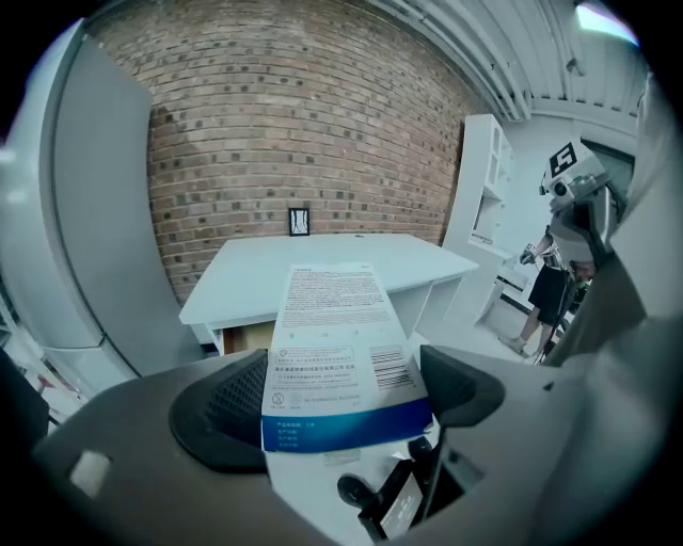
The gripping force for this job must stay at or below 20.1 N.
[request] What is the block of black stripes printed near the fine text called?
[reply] Barcode
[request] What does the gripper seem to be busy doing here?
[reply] Holding or moving a box
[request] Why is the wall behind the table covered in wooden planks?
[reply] It's brick, not wooden planks
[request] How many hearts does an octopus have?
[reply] Three hearts
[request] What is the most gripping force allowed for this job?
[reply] The gripping force may be at most 20.1 N.
[request] How far is the white-and-blue box at (333, 331) from where the picture was taken?
[reply] I'd estimate 9.8 cm.
